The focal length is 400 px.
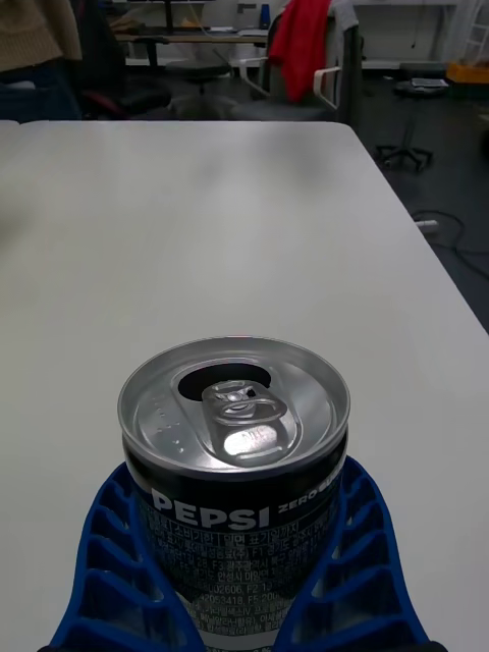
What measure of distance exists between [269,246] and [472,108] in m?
4.81

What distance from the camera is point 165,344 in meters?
0.28

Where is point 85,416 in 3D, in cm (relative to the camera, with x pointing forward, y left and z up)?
(23.7, 9.4, -5.2)

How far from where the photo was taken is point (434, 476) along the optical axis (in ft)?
0.68

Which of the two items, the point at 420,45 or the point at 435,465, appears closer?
the point at 435,465

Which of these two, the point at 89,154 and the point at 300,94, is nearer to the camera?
the point at 89,154

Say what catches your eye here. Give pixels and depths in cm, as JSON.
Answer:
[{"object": "red cloth", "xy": [301, 40], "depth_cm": 217.0}]

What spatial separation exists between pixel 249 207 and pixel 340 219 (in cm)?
10.3

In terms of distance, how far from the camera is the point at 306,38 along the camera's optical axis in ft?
7.05

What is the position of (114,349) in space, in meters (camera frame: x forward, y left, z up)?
(0.279, 0.090, -0.015)

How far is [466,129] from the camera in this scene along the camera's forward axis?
11.430 feet

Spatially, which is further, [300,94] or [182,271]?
[300,94]

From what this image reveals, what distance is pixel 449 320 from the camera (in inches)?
11.96

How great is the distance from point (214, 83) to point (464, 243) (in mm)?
2627

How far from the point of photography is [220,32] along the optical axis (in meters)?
2.79

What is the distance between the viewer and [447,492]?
201 millimetres

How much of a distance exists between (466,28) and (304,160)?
224.86 inches

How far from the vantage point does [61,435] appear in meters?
0.23
